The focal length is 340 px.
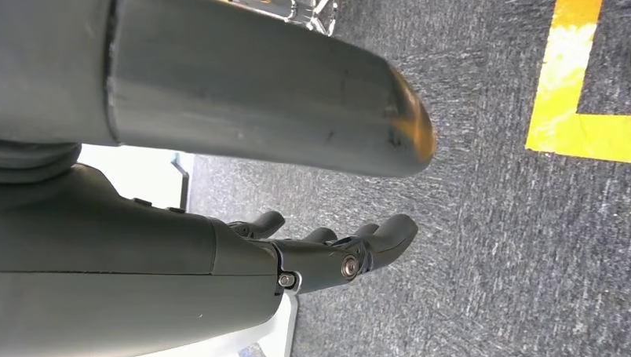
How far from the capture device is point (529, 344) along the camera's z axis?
15.70 inches

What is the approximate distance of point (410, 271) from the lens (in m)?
0.554

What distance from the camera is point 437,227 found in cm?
51.0

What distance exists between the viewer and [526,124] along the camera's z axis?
40.1cm

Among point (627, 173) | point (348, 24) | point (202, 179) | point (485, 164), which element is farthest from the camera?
point (202, 179)

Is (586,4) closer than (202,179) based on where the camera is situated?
Yes

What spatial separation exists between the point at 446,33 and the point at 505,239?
0.303 metres

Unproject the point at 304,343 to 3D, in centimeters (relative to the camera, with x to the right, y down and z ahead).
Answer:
(-2.8, 40.3, 82.1)

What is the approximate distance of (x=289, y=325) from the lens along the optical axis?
32.90 inches

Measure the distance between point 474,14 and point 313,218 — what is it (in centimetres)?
51.5

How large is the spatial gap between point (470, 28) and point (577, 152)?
0.715 ft

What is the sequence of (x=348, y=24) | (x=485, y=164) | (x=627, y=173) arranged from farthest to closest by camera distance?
(x=348, y=24)
(x=485, y=164)
(x=627, y=173)

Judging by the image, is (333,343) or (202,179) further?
(202,179)

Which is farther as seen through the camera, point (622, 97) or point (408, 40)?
point (408, 40)

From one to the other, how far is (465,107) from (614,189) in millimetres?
197

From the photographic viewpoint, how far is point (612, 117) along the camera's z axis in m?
0.332

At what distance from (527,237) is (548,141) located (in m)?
0.114

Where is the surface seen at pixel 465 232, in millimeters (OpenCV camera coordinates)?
(209, 76, 471)

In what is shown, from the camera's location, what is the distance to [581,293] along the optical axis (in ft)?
1.164

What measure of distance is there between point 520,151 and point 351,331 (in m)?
0.467

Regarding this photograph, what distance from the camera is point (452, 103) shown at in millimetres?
486

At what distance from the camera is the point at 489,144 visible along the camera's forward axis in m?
0.440

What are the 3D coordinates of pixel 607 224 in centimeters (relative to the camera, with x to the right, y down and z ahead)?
(29.3, 4.6, 33.7)
